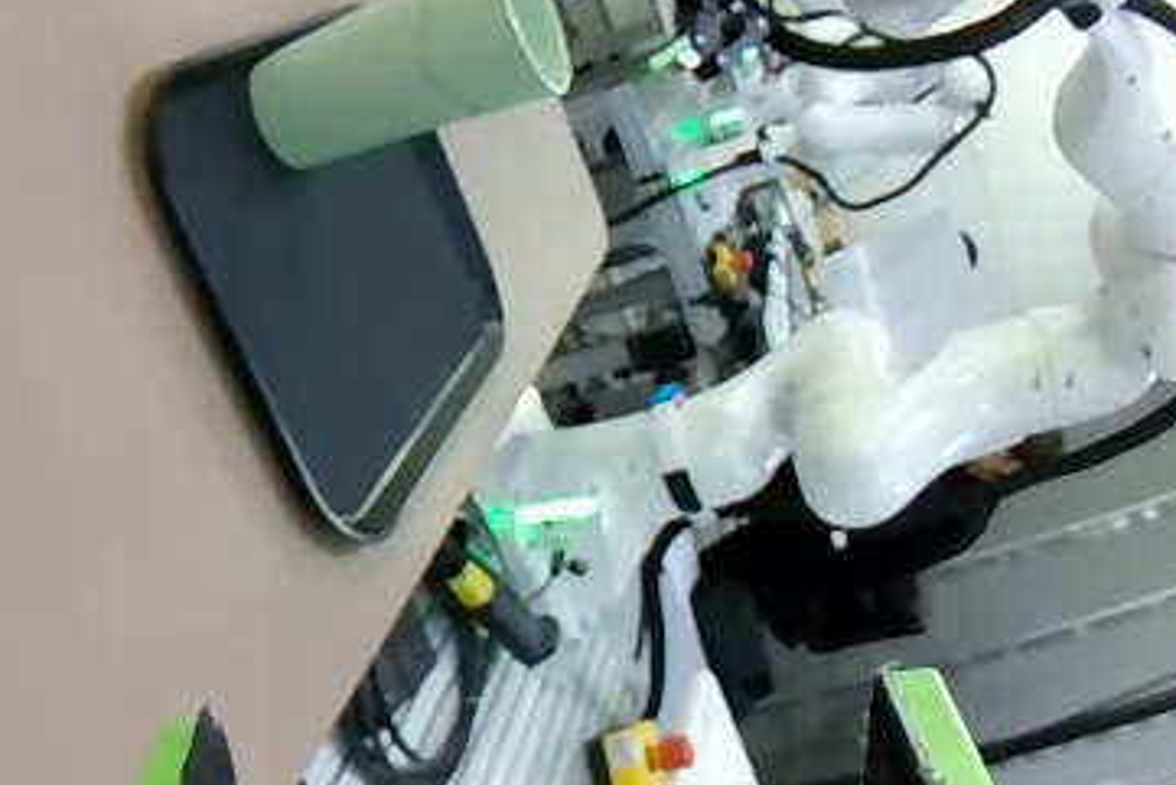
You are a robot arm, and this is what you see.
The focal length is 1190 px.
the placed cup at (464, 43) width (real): 7 cm.
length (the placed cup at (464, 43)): 17 cm.
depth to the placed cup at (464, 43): 57 cm.
